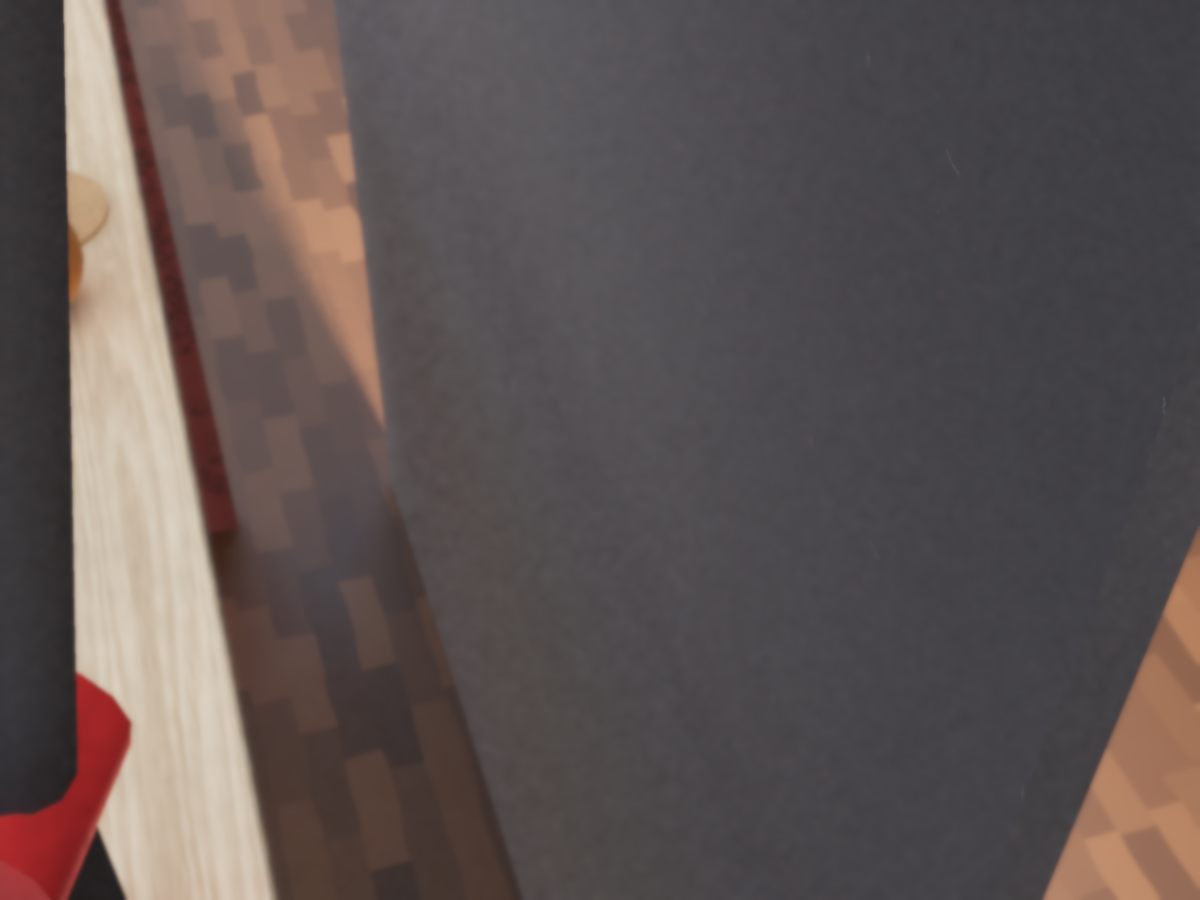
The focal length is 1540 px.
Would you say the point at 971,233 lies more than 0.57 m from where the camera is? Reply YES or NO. NO
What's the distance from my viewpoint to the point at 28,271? 0.294 m
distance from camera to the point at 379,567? 1.710 m
